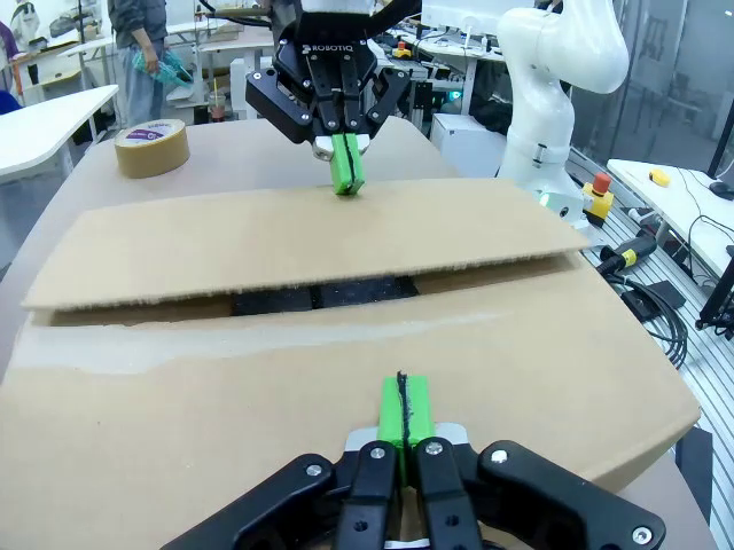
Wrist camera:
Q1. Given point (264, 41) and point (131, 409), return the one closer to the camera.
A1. point (131, 409)

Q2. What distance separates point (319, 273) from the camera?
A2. about 20.8 cm

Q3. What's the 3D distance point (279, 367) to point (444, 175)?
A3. about 45.6 cm

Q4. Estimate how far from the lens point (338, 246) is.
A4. about 23.0 cm

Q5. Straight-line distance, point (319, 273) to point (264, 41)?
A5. about 181.7 cm

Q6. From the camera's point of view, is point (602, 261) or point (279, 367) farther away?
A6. point (602, 261)

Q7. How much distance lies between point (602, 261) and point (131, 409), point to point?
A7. about 73.9 cm

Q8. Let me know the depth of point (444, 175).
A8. about 55.9 cm

